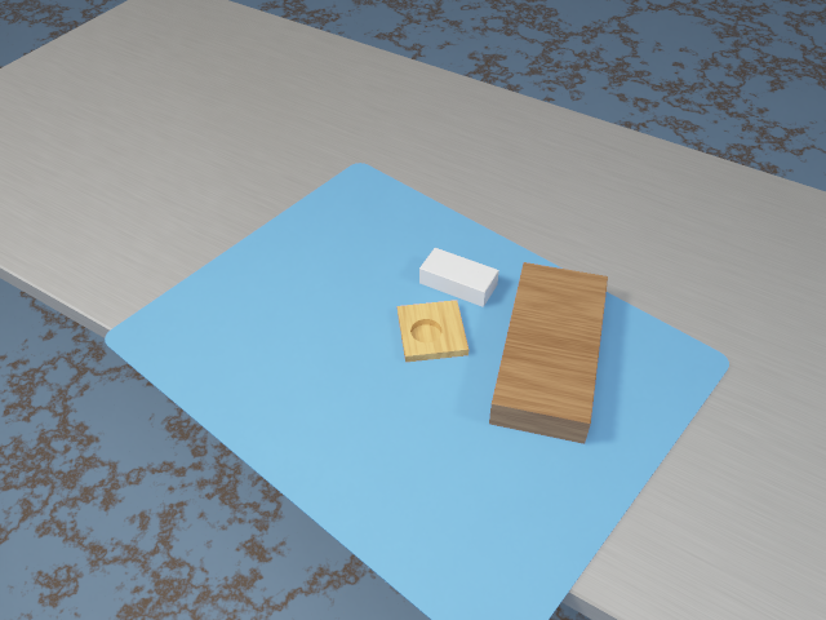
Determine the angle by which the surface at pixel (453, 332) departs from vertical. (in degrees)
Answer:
90
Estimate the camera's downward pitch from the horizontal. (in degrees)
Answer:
48
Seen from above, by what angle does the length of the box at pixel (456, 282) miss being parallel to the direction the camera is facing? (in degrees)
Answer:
62
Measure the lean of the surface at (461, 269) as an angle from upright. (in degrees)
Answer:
90
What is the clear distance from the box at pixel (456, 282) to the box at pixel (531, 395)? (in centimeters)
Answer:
2.3
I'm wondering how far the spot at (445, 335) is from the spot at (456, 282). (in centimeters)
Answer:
6.2
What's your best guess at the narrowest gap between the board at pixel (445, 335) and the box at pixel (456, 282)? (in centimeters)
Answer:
1.1
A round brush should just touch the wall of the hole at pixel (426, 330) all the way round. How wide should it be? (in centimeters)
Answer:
3.1
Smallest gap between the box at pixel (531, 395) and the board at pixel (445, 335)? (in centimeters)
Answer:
3.4
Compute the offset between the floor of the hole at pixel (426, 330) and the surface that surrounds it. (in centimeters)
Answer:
0.9
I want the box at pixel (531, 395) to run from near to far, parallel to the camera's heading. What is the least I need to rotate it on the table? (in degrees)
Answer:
15
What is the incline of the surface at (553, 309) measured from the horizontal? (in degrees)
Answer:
0
